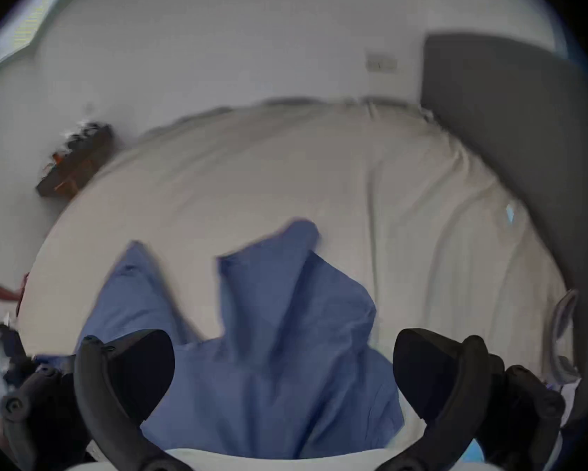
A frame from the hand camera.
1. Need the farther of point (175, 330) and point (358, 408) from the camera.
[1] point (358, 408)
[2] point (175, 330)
2
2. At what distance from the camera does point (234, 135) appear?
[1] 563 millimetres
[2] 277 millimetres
1
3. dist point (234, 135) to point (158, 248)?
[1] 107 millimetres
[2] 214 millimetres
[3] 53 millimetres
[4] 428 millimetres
4
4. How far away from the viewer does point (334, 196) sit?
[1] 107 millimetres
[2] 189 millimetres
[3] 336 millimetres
3
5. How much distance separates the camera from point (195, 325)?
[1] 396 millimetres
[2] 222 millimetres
2
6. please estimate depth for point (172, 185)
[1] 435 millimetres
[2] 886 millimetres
1
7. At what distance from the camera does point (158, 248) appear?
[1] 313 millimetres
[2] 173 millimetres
1
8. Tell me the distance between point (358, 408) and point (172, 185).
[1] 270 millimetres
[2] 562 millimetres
2
